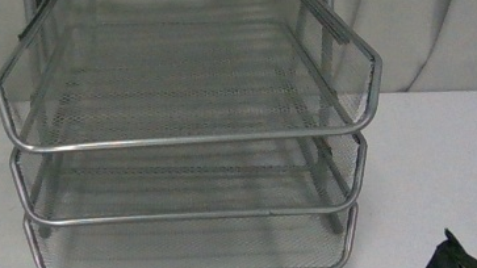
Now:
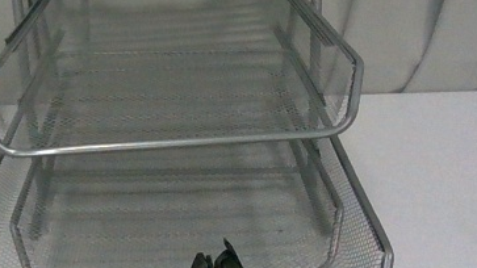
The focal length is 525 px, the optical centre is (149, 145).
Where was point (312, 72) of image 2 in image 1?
[324, 70]
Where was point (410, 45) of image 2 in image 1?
[417, 44]
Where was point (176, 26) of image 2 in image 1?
[184, 24]
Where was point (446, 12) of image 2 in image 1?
[453, 11]
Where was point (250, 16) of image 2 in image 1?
[257, 14]
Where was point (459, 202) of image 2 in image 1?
[467, 201]
